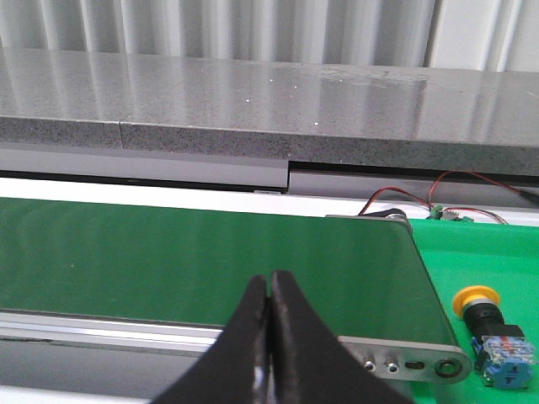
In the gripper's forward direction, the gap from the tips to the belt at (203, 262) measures 186 mm.
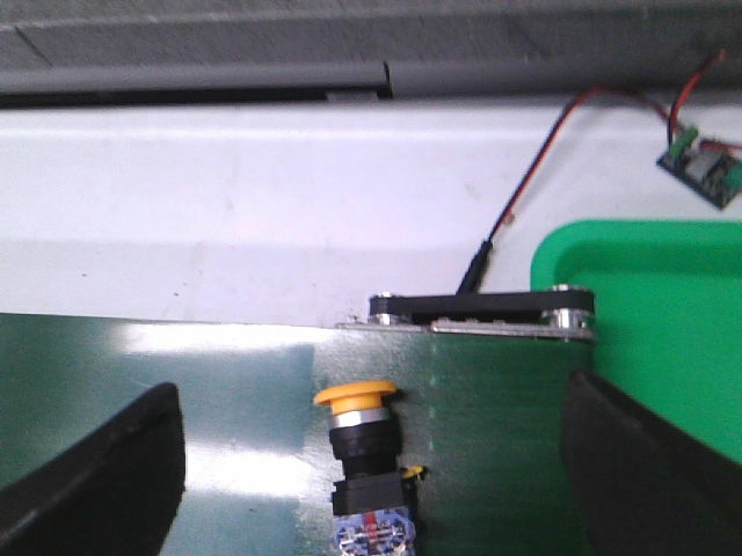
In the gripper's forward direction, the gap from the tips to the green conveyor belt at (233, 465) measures 127 mm.
